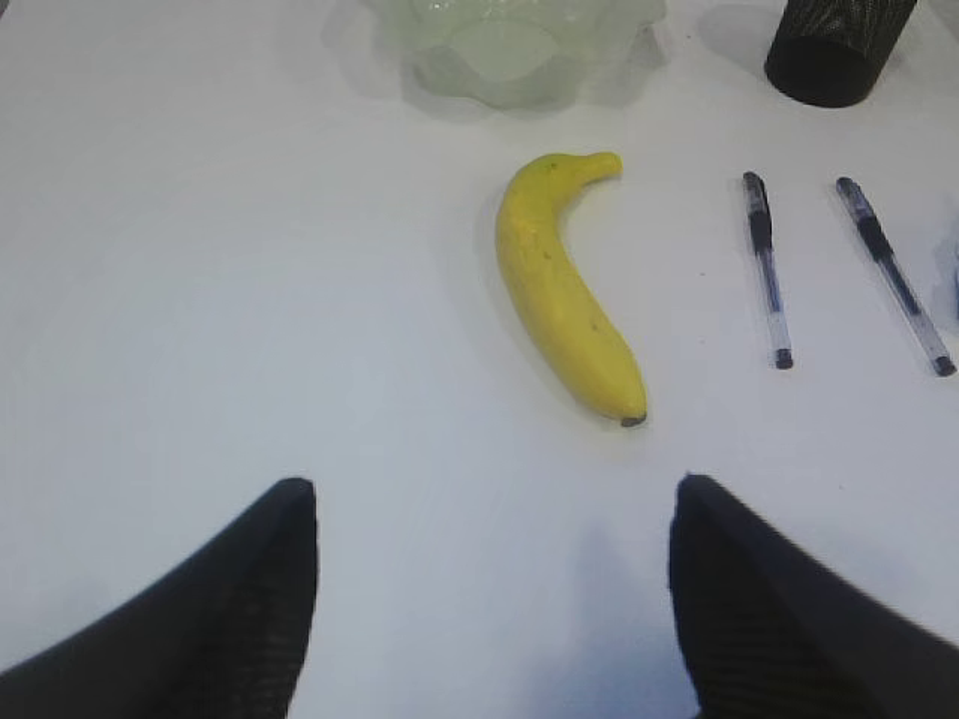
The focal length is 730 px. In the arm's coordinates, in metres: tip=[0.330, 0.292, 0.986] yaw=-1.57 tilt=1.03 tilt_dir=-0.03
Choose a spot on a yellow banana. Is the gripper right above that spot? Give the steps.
Yellow banana: at (567, 289)
Spot straight below the gripper: below the picture
Gap right in the picture ≈ 0.050 m
Gap up in the picture ≈ 0.205 m
Picture right, in the arm's axes = (cos(yaw), sin(yaw)) = (cos(-1.57), sin(-1.57)) = (0.001, -1.000)
Picture up, in the arm's axes = (-sin(yaw), cos(yaw)) = (1.000, 0.001)
Move = gap right × picture right + gap up × picture up = 0.050 × (0.001, -1.000) + 0.205 × (1.000, 0.001) = (0.205, -0.050) m
New position = tip + move = (0.330, 0.292) + (0.205, -0.050) = (0.535, 0.242) m
Length of the move = √(0.205² + (-0.050)²) = 0.211 m
Lined up (within 0.02 m)? 0.211 ≥ 0.02, so no
